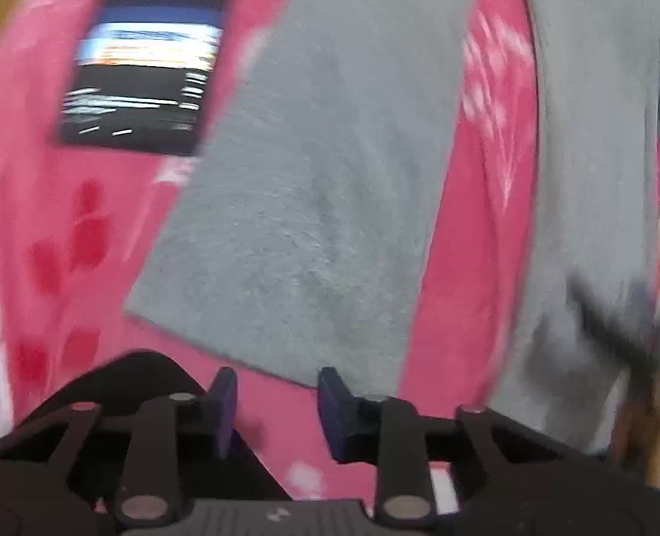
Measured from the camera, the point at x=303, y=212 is 15.1 inches away.
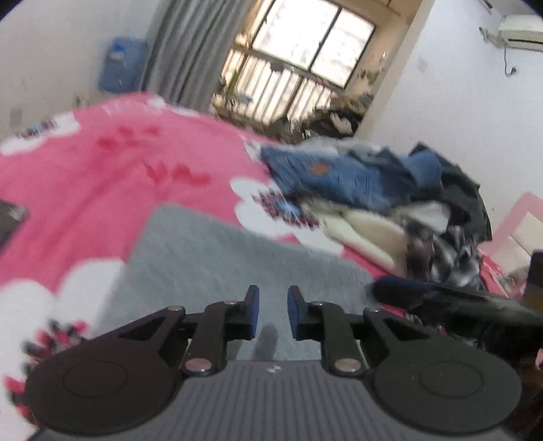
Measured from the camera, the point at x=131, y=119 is 19.1 inches away.
